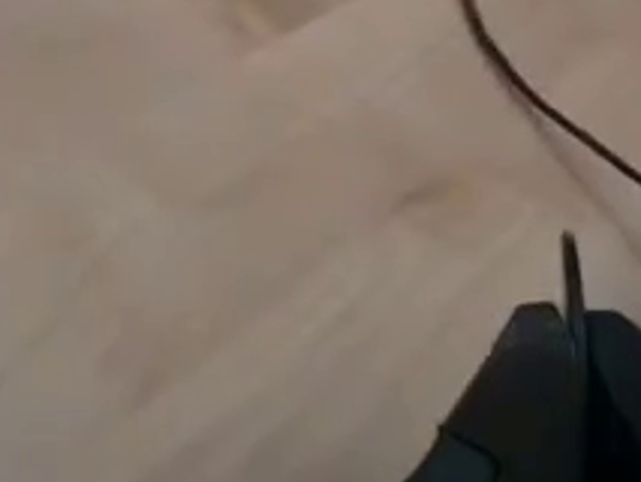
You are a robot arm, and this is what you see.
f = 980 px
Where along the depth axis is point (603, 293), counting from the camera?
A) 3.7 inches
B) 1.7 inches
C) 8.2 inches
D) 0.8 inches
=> C
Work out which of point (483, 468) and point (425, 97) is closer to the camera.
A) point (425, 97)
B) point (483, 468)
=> B
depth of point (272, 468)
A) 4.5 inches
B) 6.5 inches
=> B
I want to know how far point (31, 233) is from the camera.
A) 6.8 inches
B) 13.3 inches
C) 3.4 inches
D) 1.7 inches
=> A
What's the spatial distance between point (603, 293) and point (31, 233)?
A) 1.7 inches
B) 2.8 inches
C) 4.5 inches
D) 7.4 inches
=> C
